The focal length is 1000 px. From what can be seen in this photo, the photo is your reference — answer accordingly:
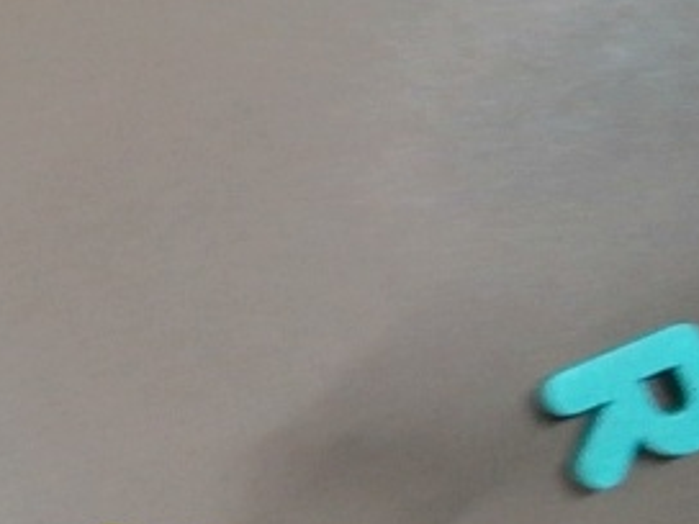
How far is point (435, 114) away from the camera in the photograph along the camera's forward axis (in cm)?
22.5

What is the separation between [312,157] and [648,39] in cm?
7.7

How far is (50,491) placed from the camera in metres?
0.214

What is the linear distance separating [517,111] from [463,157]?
0.016 m

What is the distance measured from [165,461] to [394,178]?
0.262ft

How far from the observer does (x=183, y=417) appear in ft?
0.709

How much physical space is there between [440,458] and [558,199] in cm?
6.2

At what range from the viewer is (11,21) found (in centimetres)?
22.4

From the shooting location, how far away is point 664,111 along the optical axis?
0.226m

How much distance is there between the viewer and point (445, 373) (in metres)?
0.219

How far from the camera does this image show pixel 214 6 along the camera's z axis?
0.741 feet

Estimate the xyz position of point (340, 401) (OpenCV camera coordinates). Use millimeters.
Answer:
(-3, 30, 218)

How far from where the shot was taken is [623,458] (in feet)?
0.697

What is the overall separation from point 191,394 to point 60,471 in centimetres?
3.4

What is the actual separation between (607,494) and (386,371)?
0.052 metres

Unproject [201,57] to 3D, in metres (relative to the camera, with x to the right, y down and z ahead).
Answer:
(-0.034, -0.046, 0.224)

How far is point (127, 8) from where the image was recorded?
8.86 inches

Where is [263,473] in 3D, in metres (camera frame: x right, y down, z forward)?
(-0.019, 0.046, 0.216)
